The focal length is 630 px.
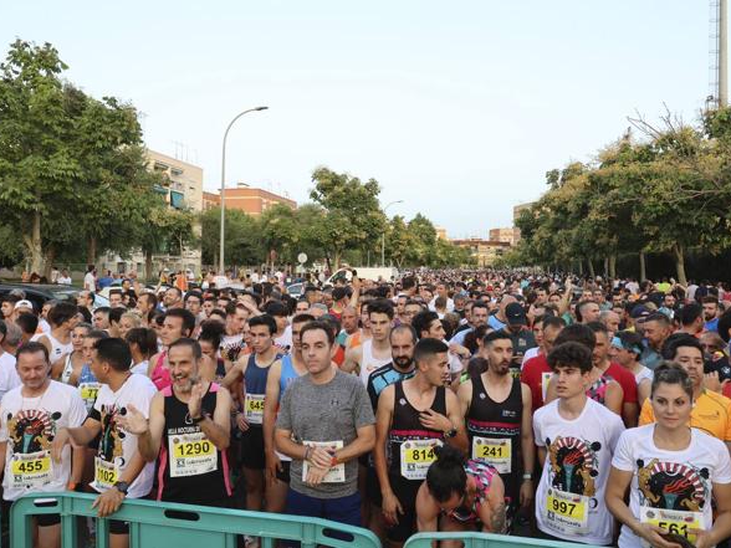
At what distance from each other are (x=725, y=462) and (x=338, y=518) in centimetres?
228

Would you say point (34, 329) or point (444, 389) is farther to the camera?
point (34, 329)

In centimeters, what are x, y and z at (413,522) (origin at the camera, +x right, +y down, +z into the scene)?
(32, 165, 418)

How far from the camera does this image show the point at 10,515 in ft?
12.1

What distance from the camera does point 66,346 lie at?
22.7 ft

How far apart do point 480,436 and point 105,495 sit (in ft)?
7.76

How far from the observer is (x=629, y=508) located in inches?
132

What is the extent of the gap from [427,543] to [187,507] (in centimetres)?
127

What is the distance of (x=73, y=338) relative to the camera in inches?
243

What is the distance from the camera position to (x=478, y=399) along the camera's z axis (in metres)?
4.35

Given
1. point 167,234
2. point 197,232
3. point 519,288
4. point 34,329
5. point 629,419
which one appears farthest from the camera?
point 197,232

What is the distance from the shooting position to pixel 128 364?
4.34m

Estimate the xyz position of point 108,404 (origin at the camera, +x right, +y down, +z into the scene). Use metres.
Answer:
(-1.73, 0.88, 4.28)

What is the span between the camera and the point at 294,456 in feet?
13.2

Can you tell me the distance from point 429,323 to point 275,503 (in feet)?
6.97

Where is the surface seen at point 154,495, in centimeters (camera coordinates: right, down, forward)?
(-140, 148, 423)

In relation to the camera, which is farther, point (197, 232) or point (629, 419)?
point (197, 232)

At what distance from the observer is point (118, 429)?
4.19 metres

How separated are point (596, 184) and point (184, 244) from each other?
3982 cm

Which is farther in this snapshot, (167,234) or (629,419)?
(167,234)

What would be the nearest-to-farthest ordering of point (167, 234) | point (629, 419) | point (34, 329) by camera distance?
point (629, 419) < point (34, 329) < point (167, 234)

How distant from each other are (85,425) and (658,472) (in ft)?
11.6

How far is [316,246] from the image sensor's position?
38545mm
